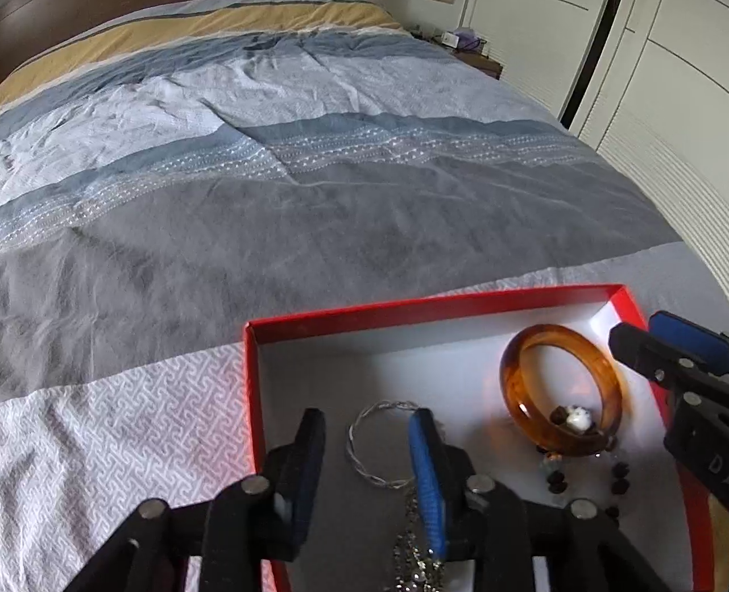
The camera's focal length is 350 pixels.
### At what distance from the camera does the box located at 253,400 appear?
It's about 0.108 m away.

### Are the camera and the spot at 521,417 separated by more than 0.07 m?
yes

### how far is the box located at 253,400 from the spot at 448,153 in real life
About 0.291 m apart.

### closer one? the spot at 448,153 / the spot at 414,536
That's the spot at 414,536.

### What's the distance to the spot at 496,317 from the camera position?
About 0.160 m.

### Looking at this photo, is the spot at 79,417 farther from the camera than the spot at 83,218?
no

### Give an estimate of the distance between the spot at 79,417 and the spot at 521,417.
Close to 0.211 m.

